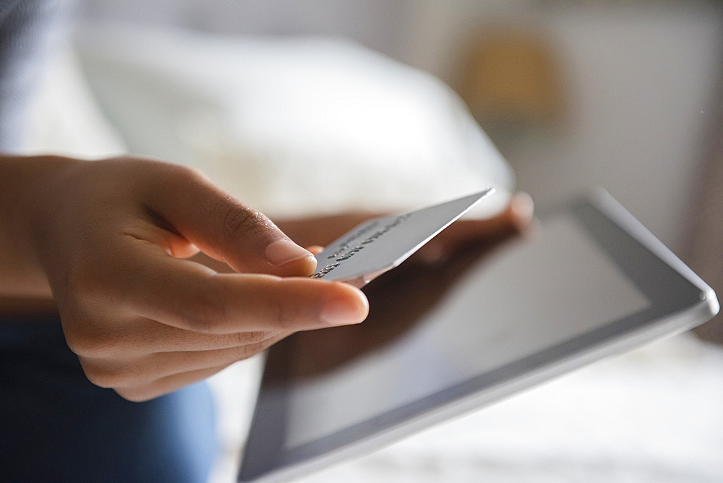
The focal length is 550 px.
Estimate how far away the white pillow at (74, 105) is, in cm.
95.9
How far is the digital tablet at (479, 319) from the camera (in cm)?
36.0
